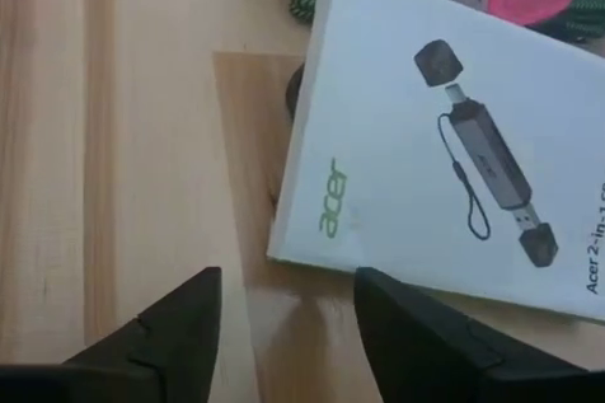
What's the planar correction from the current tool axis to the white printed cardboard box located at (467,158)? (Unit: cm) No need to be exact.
5 cm right / 3 cm up

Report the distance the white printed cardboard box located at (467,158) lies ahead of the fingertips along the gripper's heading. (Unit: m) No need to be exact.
0.02 m

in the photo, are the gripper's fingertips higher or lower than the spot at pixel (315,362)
higher

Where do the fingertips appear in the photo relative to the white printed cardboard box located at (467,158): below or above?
below

